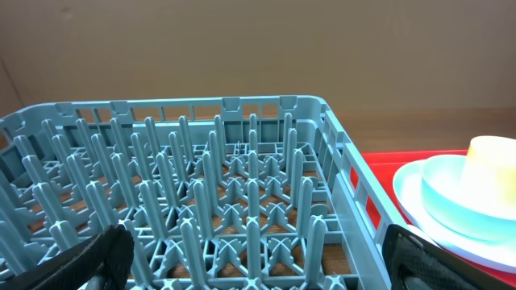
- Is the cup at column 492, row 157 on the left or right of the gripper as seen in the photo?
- Right
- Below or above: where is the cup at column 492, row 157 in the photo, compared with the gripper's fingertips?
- Above
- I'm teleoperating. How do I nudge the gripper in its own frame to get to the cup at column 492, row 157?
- 0.244 metres right / 0.058 metres down / 0.167 metres forward
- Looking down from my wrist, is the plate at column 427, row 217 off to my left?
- No
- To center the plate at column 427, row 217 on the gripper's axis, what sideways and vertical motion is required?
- 0.202 metres right / 0.141 metres down
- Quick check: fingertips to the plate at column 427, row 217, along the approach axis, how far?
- Approx. 0.169 metres
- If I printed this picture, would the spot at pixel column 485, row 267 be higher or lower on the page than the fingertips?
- Lower
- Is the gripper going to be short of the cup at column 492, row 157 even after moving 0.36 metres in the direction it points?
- No
